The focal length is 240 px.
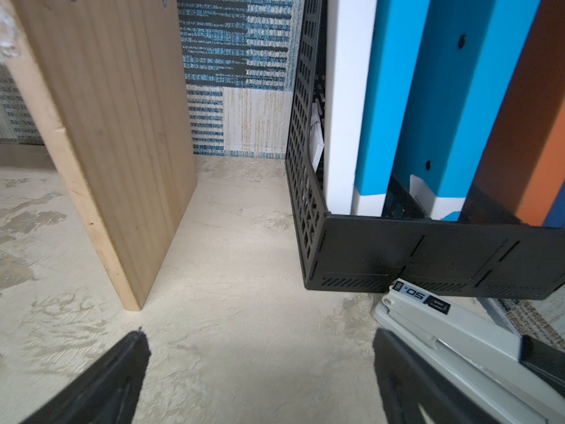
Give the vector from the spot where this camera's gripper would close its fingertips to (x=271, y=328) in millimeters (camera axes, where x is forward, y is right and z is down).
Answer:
(118, -2, 47)

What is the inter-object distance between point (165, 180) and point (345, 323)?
220mm

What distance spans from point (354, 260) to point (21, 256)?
34.0cm

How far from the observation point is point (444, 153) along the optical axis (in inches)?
7.94

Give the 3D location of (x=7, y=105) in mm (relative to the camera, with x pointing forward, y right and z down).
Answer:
(391, -513, -185)

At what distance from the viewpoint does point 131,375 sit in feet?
0.265

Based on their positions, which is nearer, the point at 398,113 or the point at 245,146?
the point at 398,113

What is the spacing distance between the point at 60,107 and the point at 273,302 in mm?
207

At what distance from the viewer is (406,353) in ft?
0.270

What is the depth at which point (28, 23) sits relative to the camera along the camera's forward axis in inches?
3.46

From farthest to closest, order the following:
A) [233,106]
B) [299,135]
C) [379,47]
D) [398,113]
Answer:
[233,106]
[299,135]
[398,113]
[379,47]

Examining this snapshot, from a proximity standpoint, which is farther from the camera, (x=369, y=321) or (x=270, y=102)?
(x=270, y=102)

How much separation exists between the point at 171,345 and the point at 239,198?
205 mm

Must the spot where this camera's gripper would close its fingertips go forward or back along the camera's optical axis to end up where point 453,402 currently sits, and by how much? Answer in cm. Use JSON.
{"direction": "back", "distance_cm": 3.0}

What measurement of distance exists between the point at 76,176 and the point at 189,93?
347 millimetres

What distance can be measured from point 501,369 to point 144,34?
1.151 feet

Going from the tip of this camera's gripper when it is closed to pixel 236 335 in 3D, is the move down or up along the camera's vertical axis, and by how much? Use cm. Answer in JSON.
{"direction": "down", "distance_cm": 4.9}

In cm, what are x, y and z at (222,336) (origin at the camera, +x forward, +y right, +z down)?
(20.1, -5.2, 9.9)

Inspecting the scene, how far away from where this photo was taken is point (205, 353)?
0.617ft

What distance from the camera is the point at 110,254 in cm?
16.1

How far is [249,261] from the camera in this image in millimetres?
267

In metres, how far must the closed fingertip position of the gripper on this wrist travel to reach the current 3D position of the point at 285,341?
0.124

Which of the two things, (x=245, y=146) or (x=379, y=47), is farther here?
(x=245, y=146)

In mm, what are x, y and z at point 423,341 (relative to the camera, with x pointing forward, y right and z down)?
(218, 120, 104)

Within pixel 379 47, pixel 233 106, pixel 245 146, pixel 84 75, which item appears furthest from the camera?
pixel 245 146

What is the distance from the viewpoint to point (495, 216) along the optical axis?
0.243 metres

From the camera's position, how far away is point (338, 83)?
155mm
